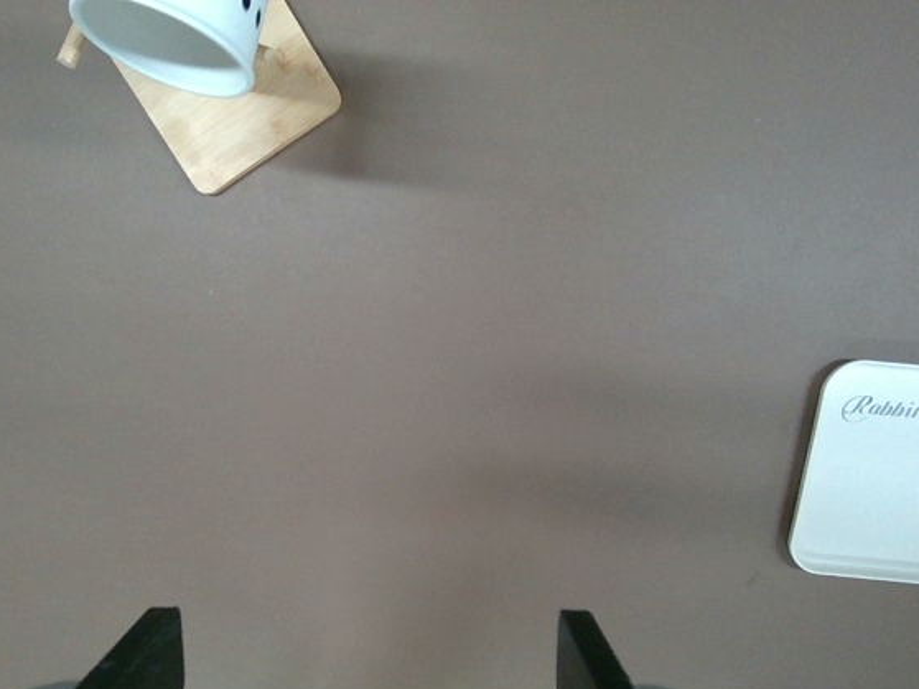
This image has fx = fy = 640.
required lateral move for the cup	Left
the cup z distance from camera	377 mm
